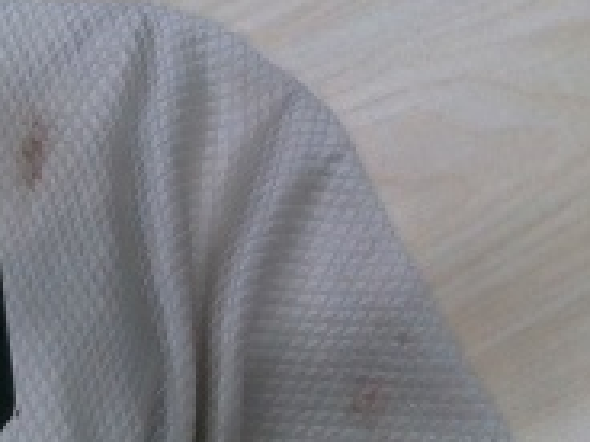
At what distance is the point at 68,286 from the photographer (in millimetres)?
158

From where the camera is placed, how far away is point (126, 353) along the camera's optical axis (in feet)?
0.478

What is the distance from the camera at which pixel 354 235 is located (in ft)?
0.511

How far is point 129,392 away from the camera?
143mm

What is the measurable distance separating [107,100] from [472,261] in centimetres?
9.3

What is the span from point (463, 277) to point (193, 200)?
0.206 feet

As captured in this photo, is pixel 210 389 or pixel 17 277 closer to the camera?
pixel 210 389

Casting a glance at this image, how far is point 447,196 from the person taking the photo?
0.526ft

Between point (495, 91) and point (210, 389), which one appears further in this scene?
point (495, 91)

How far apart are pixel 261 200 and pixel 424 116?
4.3 cm

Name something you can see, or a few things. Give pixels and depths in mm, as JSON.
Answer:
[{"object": "white cloth", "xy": [145, 264], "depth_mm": 148}]

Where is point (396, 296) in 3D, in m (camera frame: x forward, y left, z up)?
(0.153, -0.022, -0.017)

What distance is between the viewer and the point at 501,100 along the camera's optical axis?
0.542ft

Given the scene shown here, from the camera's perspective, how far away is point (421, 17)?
170 millimetres

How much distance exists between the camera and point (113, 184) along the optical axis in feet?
0.532

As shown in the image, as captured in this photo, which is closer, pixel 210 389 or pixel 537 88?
pixel 210 389

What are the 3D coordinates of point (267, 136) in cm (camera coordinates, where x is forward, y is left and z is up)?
(16.1, 0.6, 1.9)

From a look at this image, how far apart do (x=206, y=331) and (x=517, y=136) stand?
3.29 inches
